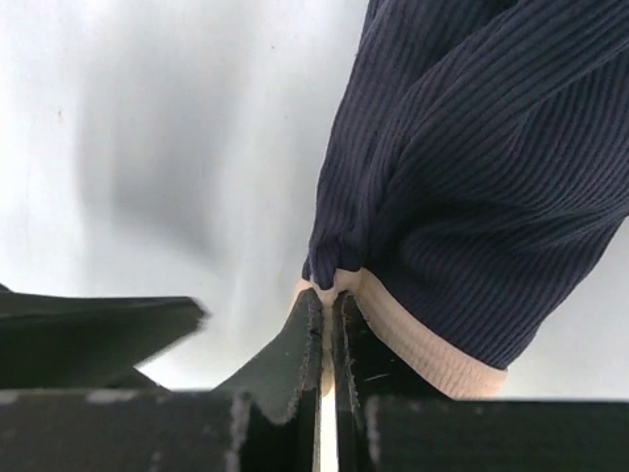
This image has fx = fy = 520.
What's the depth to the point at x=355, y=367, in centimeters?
9.1 centimeters.
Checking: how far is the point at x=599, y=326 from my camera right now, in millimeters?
140 millimeters.
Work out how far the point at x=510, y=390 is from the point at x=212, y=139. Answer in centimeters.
12.9 centimeters.
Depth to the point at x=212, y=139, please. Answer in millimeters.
183 millimeters.
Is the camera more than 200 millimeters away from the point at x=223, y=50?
No.
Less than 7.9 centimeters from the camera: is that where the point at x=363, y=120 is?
No.
